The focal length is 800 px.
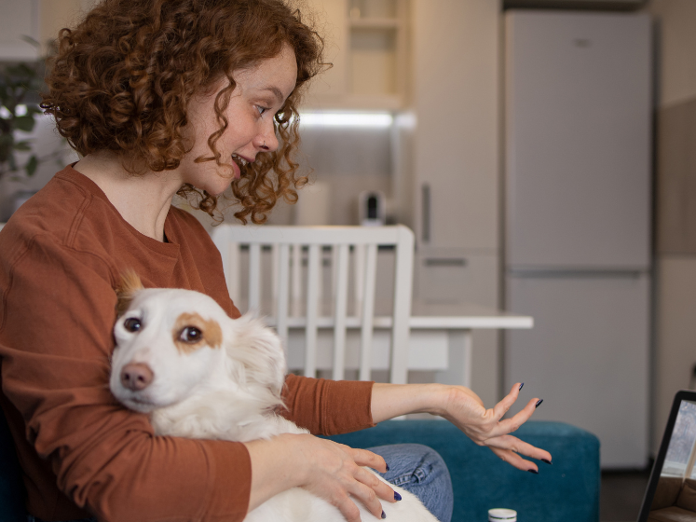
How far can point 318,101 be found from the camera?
4178 millimetres

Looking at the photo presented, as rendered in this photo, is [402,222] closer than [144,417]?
No

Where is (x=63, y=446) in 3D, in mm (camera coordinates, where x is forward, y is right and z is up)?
(787, -284, -185)

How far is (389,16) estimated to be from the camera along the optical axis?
4.50 m

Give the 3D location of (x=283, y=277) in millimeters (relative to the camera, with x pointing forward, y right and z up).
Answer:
(2134, -172, -44)

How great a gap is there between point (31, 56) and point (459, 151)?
2.04 m

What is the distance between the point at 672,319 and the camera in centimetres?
392

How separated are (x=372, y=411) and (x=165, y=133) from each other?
50 centimetres

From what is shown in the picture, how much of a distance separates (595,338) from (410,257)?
220 centimetres

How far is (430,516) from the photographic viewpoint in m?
1.05

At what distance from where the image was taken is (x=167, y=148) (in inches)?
40.7

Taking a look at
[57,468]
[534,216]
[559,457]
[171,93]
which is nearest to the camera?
[57,468]

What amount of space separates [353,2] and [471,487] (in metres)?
3.43

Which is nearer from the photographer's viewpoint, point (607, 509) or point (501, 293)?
point (607, 509)

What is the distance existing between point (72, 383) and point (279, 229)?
4.29ft

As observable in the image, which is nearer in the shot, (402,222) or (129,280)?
(129,280)

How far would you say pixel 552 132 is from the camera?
13.1 feet

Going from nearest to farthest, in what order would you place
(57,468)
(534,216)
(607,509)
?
(57,468)
(607,509)
(534,216)

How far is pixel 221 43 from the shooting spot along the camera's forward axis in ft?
3.47

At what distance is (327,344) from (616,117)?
2313mm

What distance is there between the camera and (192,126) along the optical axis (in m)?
1.10

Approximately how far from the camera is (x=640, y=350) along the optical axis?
403 centimetres

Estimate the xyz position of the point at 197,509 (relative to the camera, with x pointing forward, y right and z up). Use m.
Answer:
(0.78, -0.15, -0.24)
